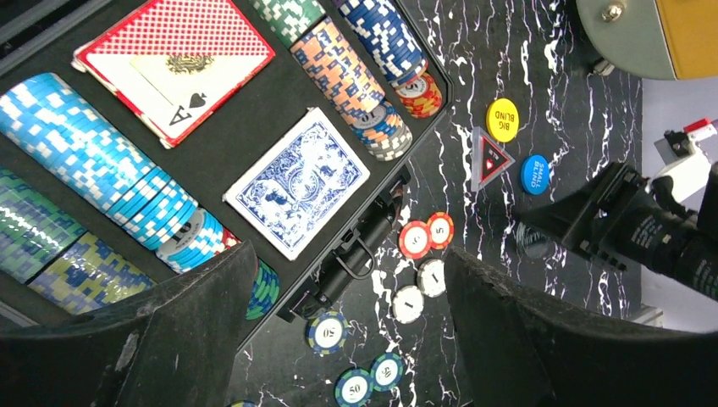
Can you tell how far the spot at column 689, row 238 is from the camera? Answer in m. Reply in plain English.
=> Depth: 0.315 m.
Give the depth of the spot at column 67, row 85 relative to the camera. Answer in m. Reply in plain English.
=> It's 0.193 m away.
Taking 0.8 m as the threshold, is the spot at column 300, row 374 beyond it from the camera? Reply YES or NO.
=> NO.
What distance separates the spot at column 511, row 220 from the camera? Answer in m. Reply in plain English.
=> That's 0.453 m.
